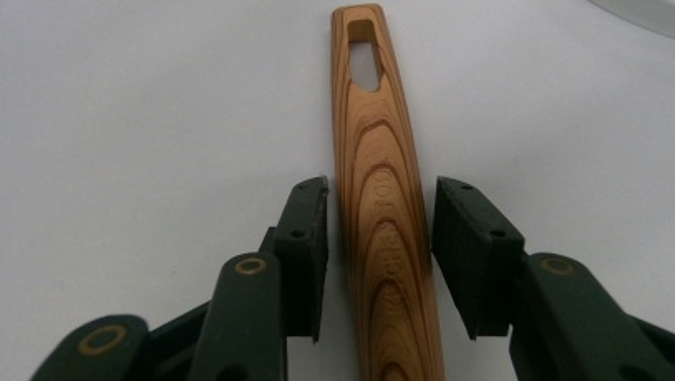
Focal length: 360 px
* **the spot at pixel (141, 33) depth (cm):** 11.5
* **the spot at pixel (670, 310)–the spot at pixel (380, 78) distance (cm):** 10.8
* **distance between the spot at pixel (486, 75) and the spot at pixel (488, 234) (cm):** 6.5
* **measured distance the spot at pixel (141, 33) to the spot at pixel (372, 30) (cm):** 7.5
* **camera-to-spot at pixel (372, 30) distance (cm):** 9.7
